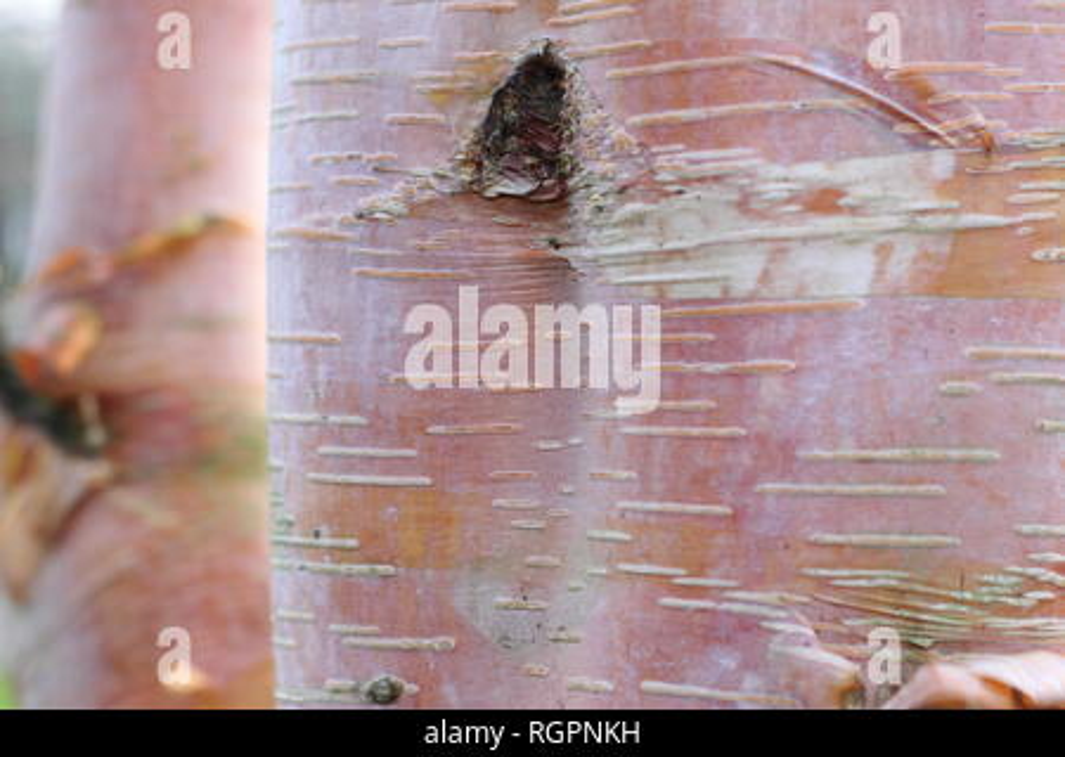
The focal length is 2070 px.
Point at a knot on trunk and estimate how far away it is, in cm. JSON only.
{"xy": [528, 133], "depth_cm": 53.1}
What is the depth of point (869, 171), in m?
0.498
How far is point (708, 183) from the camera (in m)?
0.506
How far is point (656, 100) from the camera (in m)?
0.510
